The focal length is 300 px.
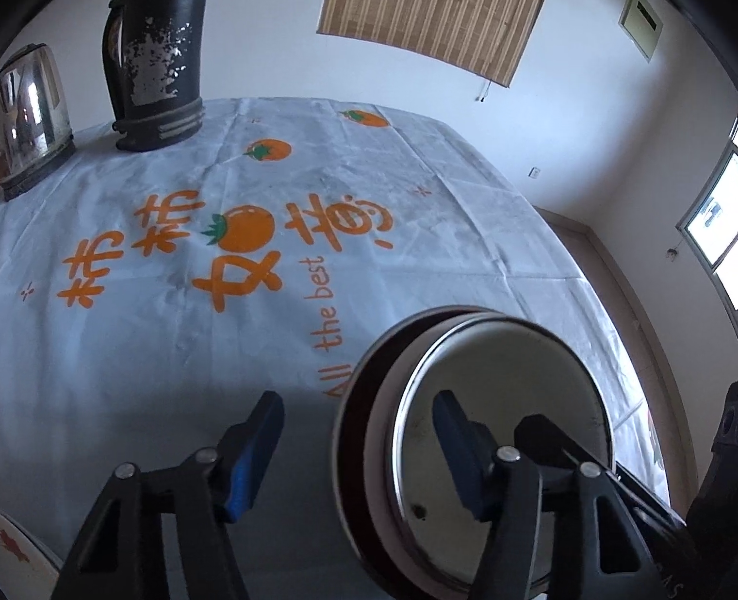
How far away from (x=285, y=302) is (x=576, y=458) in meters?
0.170

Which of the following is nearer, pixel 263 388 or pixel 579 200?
pixel 263 388

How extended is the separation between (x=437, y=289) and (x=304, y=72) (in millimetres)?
1577

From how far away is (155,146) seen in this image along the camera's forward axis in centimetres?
26.1

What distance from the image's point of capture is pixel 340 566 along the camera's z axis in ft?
0.309

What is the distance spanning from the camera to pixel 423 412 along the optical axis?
0.383 feet

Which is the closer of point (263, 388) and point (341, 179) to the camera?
point (263, 388)

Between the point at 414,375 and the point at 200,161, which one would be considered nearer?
the point at 414,375

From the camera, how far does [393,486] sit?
0.070 meters

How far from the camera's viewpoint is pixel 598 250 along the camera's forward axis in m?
2.489

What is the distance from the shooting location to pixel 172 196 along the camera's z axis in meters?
0.214

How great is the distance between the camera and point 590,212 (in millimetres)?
2405

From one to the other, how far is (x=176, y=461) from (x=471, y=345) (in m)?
0.146

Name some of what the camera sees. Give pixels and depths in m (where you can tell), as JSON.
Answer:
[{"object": "worktop", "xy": [414, 193], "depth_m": 0.301}, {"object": "tabletop", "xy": [172, 329], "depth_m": 0.145}, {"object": "flask", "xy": [159, 71]}, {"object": "plate", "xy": [8, 556]}]

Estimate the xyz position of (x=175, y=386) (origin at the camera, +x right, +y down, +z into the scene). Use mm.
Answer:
(-101, 44, 127)

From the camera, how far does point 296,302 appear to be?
0.178 metres

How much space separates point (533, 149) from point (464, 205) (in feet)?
7.049

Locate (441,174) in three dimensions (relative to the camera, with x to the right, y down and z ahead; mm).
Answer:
(96, -166, 357)
